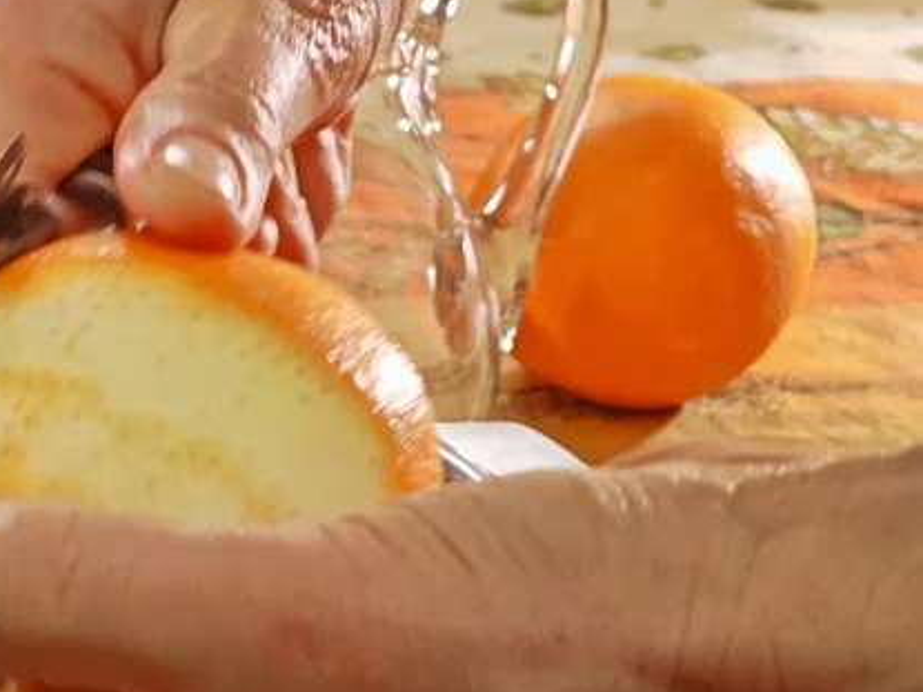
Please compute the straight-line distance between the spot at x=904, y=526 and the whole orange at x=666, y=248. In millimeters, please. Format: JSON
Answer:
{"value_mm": 239}
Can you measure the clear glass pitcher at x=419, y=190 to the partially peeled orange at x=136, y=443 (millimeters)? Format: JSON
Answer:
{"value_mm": 217}
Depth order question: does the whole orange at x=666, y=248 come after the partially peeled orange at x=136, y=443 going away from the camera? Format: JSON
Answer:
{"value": true}
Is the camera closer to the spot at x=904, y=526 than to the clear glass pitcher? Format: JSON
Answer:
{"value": true}
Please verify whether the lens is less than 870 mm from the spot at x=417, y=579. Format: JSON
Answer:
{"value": true}
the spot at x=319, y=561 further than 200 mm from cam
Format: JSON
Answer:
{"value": true}
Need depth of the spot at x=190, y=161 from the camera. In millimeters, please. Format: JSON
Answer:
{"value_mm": 534}
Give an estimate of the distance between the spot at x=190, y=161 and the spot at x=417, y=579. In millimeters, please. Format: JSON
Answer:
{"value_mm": 86}
